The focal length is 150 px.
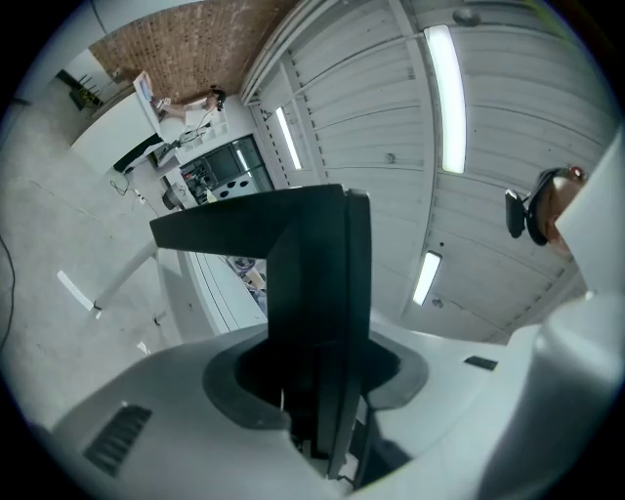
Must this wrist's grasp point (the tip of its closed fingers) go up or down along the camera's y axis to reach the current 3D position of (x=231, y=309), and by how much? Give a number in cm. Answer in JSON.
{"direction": "down", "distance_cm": 16.7}

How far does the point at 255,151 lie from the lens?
3571mm

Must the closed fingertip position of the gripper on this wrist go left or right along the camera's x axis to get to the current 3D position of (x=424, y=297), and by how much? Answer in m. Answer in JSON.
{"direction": "right", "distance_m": 1.773}

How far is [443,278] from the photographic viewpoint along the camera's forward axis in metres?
1.821

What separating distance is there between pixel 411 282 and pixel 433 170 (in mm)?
1886

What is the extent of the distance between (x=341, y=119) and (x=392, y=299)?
151.03 inches

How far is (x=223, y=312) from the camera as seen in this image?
0.396m

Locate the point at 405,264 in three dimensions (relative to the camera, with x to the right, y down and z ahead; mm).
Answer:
(1652, 266, 2379)

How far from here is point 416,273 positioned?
6.984 ft

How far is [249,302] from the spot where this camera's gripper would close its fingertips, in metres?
0.798

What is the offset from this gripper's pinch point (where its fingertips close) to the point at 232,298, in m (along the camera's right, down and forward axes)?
(-0.351, 0.157, 0.460)

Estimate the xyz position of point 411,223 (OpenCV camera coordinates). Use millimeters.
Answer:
(1410, -375, 1872)

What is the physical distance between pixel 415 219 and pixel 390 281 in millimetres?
1716

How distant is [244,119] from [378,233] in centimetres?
423.9

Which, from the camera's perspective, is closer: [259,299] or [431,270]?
[259,299]

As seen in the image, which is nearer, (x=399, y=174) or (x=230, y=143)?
(x=399, y=174)

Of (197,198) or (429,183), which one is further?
(197,198)

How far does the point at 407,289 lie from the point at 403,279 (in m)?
0.224

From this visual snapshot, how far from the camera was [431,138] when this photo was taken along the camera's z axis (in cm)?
95.0

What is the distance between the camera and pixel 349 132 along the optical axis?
69.80 inches

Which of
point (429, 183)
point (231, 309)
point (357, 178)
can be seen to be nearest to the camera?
point (231, 309)

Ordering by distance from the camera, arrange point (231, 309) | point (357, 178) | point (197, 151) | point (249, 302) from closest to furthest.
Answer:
point (231, 309), point (249, 302), point (357, 178), point (197, 151)

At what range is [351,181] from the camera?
92.68 inches

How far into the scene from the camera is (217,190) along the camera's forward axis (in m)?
3.415

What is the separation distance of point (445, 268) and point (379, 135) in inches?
80.42

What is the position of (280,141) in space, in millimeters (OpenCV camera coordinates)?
(-807, -2706, 3161)

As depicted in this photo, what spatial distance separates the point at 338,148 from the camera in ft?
6.956
